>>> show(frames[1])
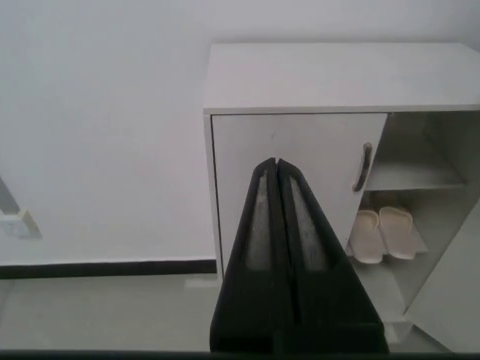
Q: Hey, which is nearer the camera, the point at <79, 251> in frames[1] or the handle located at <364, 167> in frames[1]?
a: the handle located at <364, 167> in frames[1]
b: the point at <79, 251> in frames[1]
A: a
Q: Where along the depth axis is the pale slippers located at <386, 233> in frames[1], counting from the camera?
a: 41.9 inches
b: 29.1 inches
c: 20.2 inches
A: b
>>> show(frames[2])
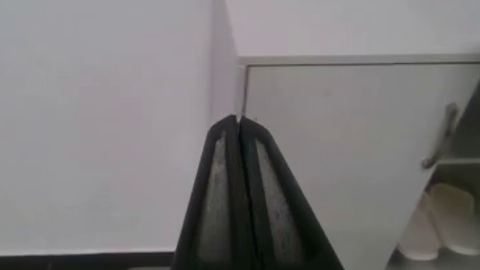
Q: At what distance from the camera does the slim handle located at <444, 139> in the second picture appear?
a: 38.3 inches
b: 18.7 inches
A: b
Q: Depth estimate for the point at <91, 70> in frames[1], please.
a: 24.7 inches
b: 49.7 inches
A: a
